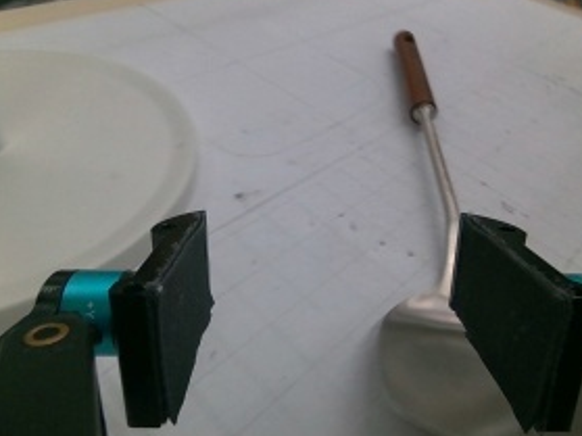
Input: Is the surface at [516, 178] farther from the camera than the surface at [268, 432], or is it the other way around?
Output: the surface at [516, 178]
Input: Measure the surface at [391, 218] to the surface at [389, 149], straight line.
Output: 6.1cm
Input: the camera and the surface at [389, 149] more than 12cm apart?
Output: yes
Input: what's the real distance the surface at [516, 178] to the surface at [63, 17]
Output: 35.7cm
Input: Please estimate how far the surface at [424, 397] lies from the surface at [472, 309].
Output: 8.1cm
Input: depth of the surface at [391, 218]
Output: 23.4cm
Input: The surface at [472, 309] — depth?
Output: 9.9cm
